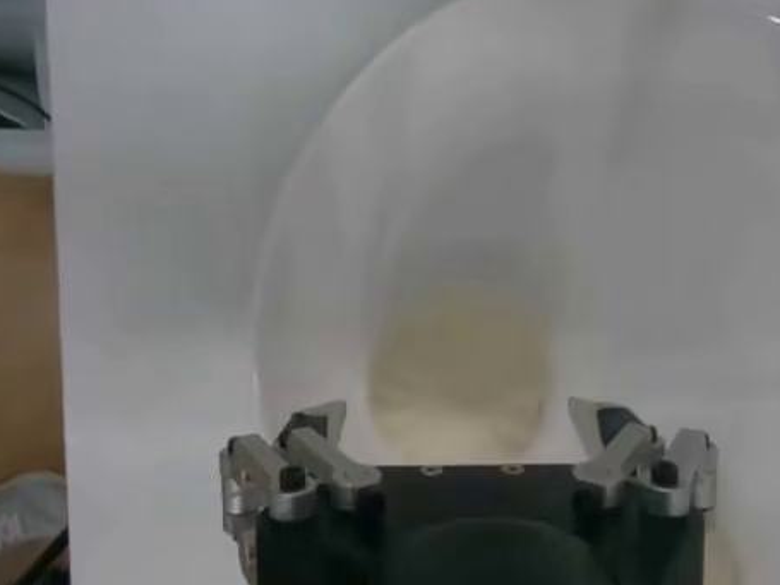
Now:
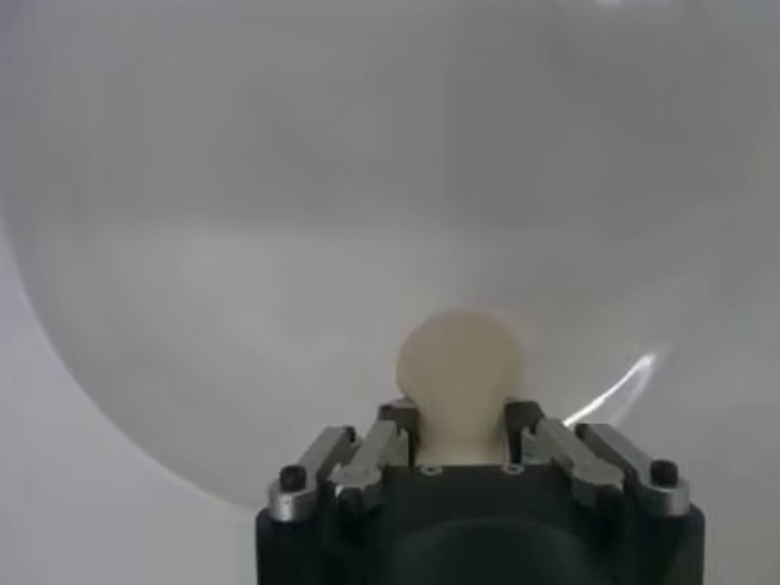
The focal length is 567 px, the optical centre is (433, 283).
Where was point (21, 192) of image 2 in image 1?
[266, 349]
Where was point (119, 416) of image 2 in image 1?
hidden
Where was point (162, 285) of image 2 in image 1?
[389, 437]
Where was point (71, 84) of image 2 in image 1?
[319, 247]
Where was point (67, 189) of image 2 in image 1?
[308, 346]
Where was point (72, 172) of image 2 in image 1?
[314, 329]
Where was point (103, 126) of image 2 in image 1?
[345, 285]
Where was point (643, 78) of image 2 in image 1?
out of view
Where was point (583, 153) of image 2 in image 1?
out of view
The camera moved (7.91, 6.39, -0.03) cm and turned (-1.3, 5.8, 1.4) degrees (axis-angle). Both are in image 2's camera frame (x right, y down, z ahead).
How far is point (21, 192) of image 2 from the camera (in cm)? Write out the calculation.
In image 1: (266, 349)
Lens distortion: small
With the camera's turn undone = (266, 349) rotated by (1.3, -5.8, -1.4) degrees = (204, 343)
Parallax in x = 204 - 21 = 183 px
Pixels from centre = 204 - 433 = -229 px
Depth = (focal length * move right - pixels from centre * move ahead) / parallax = (567 * 7.91 - (-229) * (-0.03)) / 183 = (4484.97 - 6.87) / 183 = 4478.1 / 183 = 24.5 cm
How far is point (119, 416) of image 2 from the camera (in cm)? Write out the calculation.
In image 1: hidden, so can't triangulate
Estimated depth: about 26.0 cm
